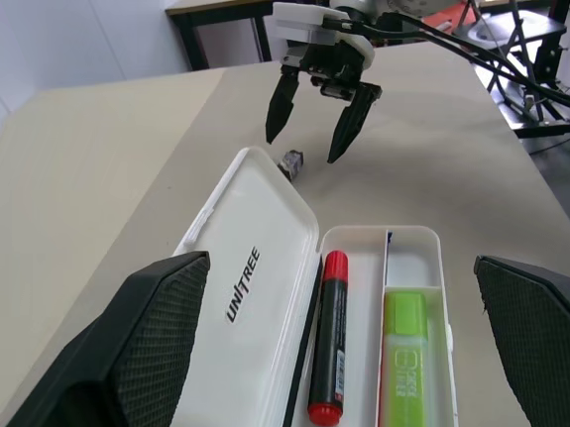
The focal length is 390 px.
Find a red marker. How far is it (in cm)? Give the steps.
Pixel: (328, 338)
Edge pixels: (317, 337), (345, 340)
Apparent span = sqrt((345 - 317)^2 + (340 - 337)^2) = 28 px
Real span ≈ 1.7 cm
Distance from the camera = focal length * real span / apparent span = 390 * 1.7 / 28 = 23.7 cm
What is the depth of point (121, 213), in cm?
38.7
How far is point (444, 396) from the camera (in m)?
0.207
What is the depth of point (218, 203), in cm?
21.5
